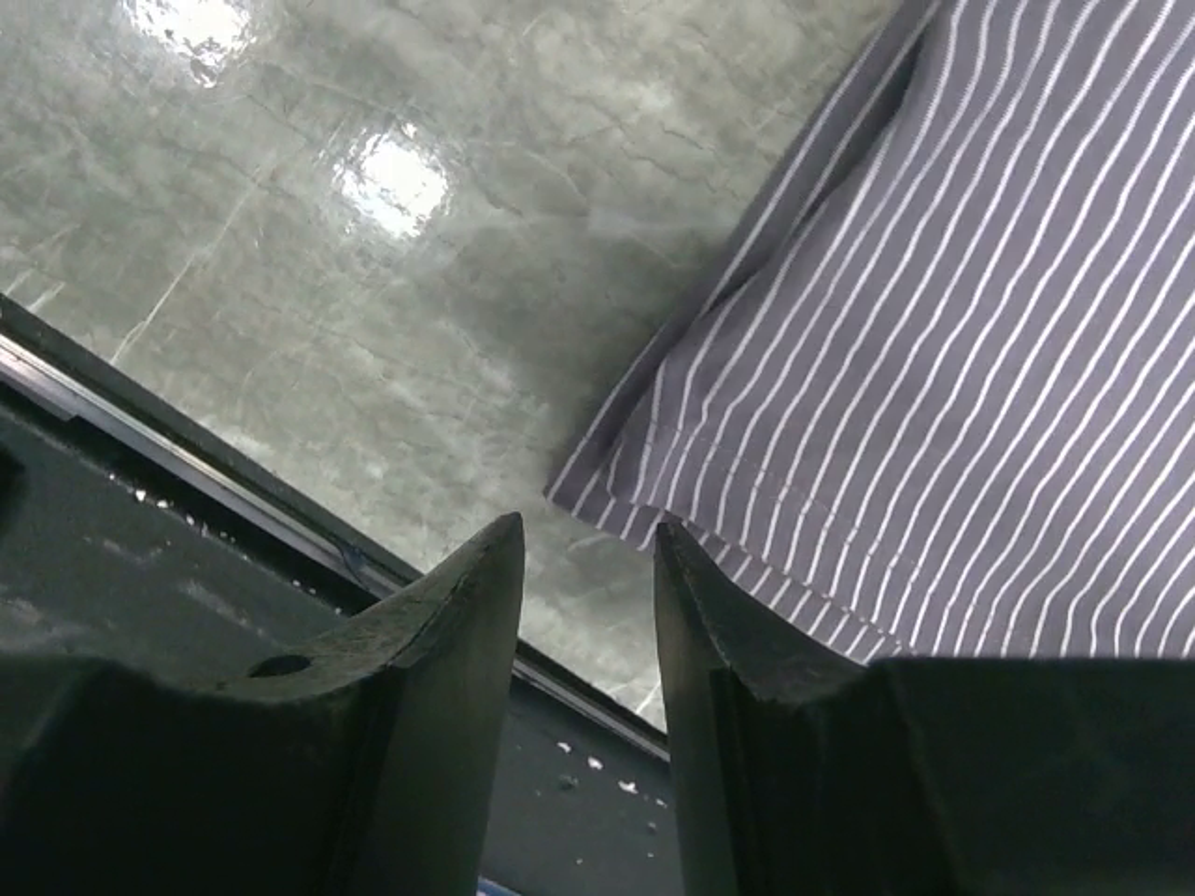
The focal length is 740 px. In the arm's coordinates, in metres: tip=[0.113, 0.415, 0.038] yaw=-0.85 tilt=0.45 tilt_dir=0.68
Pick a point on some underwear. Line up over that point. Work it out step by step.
Underwear: at (934, 336)
Going straight down, the gripper lands at: (588, 481)
Offset right in the picture: about 0.076 m
Offset up in the picture: about 0.033 m
Picture right, in the arm's axes = (cos(yaw), sin(yaw)) = (cos(-0.85), sin(-0.85)) = (0.660, -0.751)
Picture up, in the arm's axes = (-sin(yaw), cos(yaw)) = (0.751, 0.660)
Move = offset right * picture right + offset up * picture up = 0.076 * (0.660, -0.751) + 0.033 * (0.751, 0.660) = (0.075, -0.035) m
Goal = tip + move = (0.113, 0.415) + (0.075, -0.035) = (0.188, 0.380) m
Distance to move = sqrt(0.075^2 + (-0.035)^2) = 0.083 m
Already lined up (within 0.02 m)? 0.083 >= 0.02, so no
